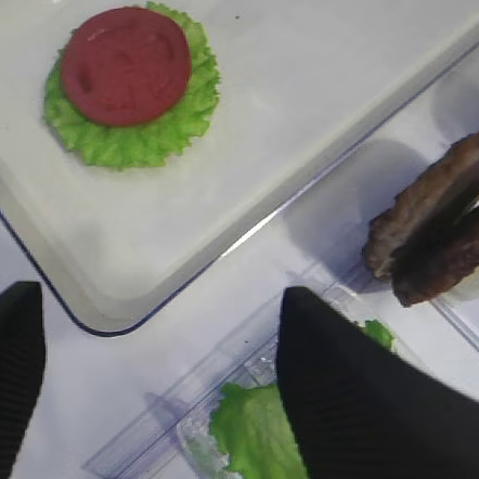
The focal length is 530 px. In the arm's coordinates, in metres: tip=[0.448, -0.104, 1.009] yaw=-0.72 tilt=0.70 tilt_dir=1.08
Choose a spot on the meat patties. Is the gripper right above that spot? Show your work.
Meat patties: pixel (447, 220)
Spot straight below the gripper: (228, 346)
Error right in the image: about 0.109 m
Error up in the image: about 0.056 m
Image right, in the arm's axes = (cos(yaw), sin(yaw)) = (cos(-0.72), sin(-0.72)) = (0.752, -0.659)
Image up, in the arm's axes = (-sin(yaw), cos(yaw)) = (0.659, 0.752)
Move = error right * image right + error up * image up = 0.109 * (0.752, -0.659) + 0.056 * (0.659, 0.752) = (0.119, -0.030) m
New position = tip + move = (0.448, -0.104) + (0.119, -0.030) = (0.567, -0.134) m
Length of the move = sqrt(0.119^2 + (-0.030)^2) = 0.123 m
Lined up (within 0.02 m)? 0.123 >= 0.02, so no
